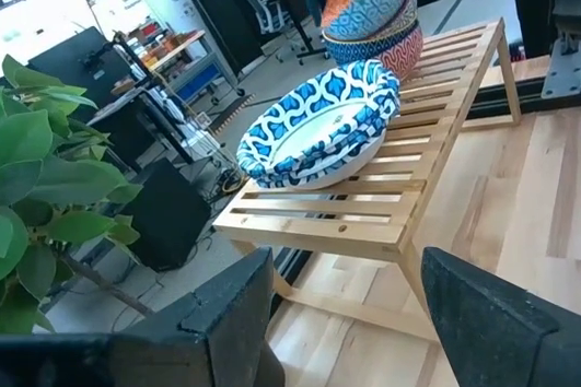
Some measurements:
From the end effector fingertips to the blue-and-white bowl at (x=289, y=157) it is 212 mm.
